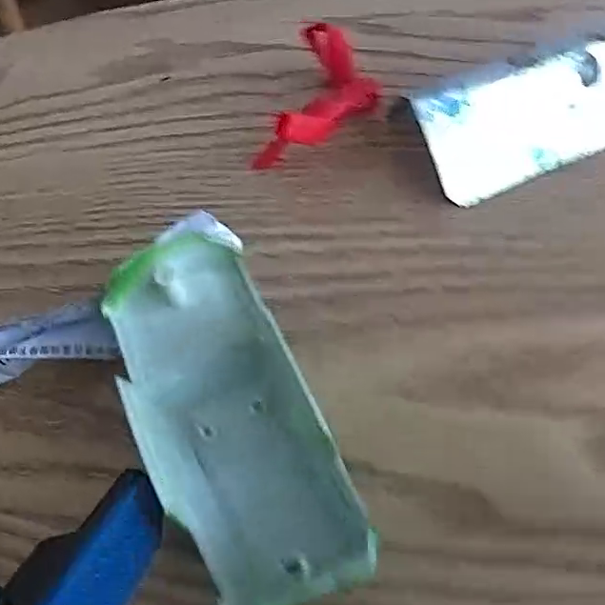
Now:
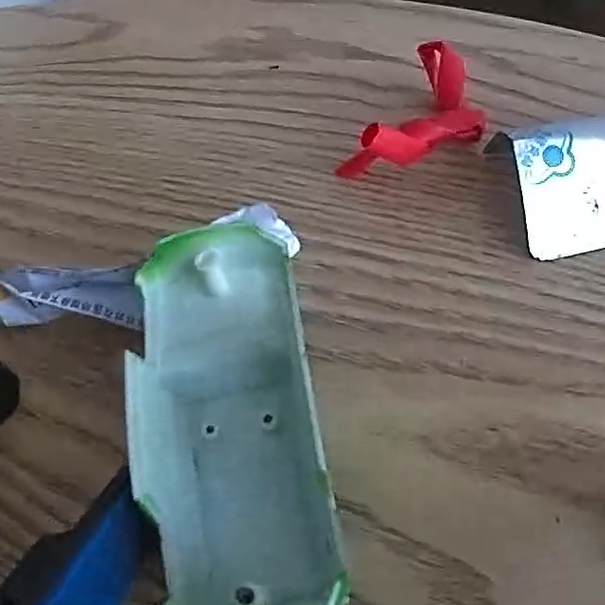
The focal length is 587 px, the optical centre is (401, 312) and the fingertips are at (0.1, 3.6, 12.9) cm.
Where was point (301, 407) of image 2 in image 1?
[289, 387]
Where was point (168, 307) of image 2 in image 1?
[137, 328]
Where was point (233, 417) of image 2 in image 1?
[225, 413]
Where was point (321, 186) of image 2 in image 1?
[240, 182]
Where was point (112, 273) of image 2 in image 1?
[74, 312]
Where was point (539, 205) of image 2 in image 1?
[447, 155]
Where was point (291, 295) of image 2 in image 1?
[249, 289]
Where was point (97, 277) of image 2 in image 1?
[59, 319]
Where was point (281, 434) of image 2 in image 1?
[274, 417]
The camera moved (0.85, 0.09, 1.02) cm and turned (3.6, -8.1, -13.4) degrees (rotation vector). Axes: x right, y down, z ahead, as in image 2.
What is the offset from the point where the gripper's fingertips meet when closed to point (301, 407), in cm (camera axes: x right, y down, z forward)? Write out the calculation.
Same point in image 1: (289, 387)
Lens distortion: small
With the camera's turn undone = (289, 387) rotated by (-3.6, 8.1, 13.4) degrees = (354, 405)
Parallax in x = 354 − 301 = 53 px
Pixels from centre = 354 − 401 = -47 px
Depth = (focal length × move right − pixels from centre × move ahead) ÷ parallax = (587 × 0.85 − (-47) × 1.02) ÷ 53 = (498.95 − (-47.94)) ÷ 53 = 546.89 ÷ 53 = 10.3 cm
Right of the camera = (x − centre x) × depth ÷ focal length = (301 − 401) × 10.3 ÷ 587 = -1.8 cm
Down from the camera = (y − centre y) × depth ÷ focal length = (407 − 312) × 10.3 ÷ 587 = 1.7 cm
Offset = (right, down, depth) − fingertips = (-1.8, 1.7, 10.3) − (0.1, 3.6, 12.9) = (-1.9, -1.9, -2.6) cm
Between the fingers? no
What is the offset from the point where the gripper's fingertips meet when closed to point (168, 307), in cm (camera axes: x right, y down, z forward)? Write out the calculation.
Same point in image 1: (137, 328)
Lens distortion: too large to triangulate
Estimated depth ≈ 11.7 cm
Right of the camera ≈ -4.9 cm
Down from the camera ≈ -0.1 cm
Offset = (right, down, depth) − fingertips = (-4.9, -0.1, 11.7) − (0.1, 3.6, 12.9) = (-5.0, -3.7, -1.2) cm
Between the fingers? no
